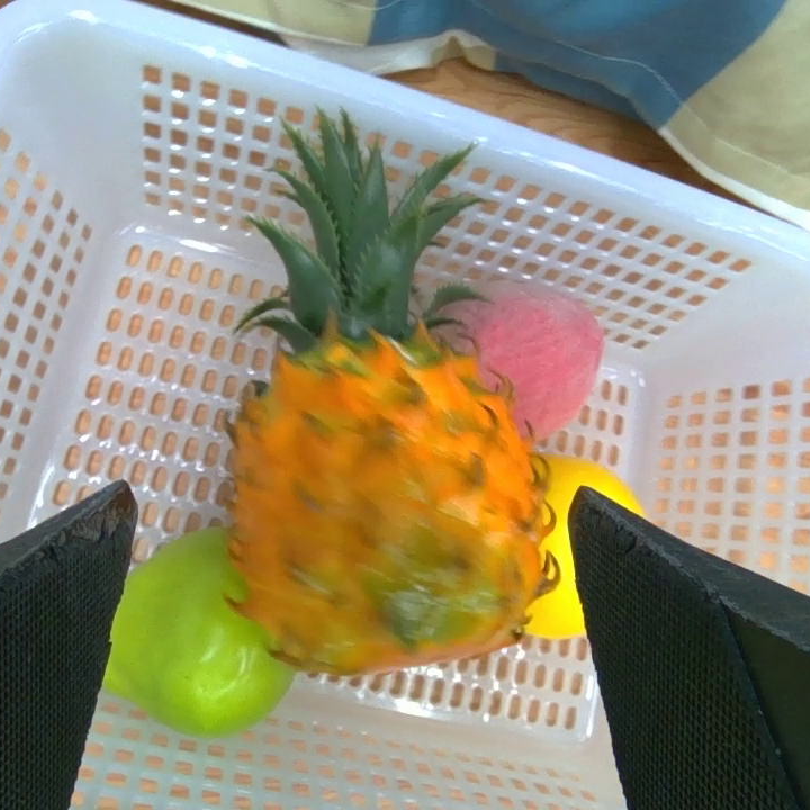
Taken left-right from the claw, the green apple @ (185, 650) is located 6 cm to the left.
For the fingertips to be even with the pink peach @ (539, 347), the arm must advance 13 cm.
The forward distance from the fingertips along the approach axis to the orange pineapple @ (388, 489) is 3 cm.
